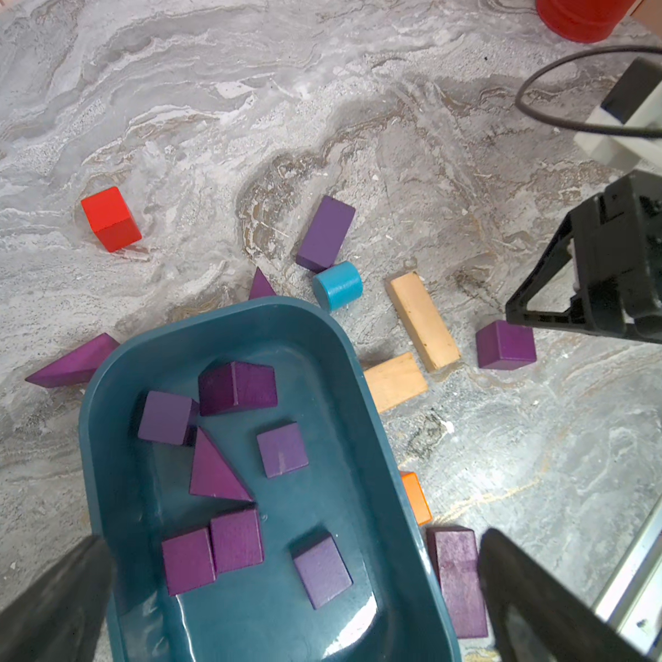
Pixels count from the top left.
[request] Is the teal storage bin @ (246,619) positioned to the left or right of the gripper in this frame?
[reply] Left!
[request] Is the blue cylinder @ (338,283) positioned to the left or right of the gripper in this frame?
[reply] Right!
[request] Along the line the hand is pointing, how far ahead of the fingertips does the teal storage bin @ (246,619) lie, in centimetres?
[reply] I'd say 7.4 cm.
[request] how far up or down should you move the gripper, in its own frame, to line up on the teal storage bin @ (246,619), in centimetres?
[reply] It's 17.0 cm down in the gripper's frame.
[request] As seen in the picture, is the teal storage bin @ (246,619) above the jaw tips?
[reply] No.
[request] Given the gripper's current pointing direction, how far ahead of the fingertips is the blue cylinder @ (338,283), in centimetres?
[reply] It's 20.1 cm.
